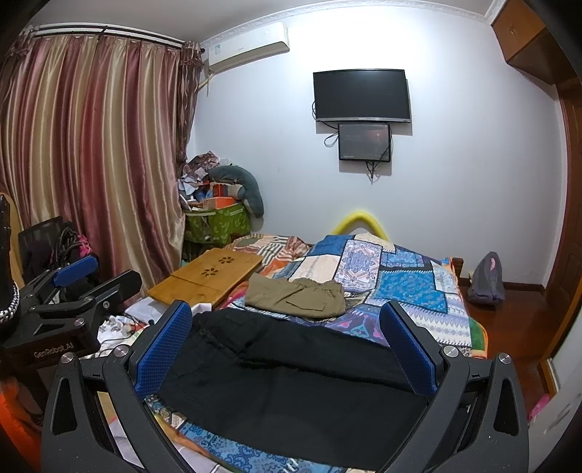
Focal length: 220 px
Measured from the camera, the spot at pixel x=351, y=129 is 58.9 inches away.
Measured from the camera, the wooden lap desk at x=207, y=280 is 37.2 inches away.
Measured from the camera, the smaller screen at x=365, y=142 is 58.6 inches away.
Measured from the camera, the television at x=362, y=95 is 53.8 inches away.
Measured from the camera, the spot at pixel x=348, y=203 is 69.9 inches away.
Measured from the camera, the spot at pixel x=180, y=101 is 70.8 inches away.
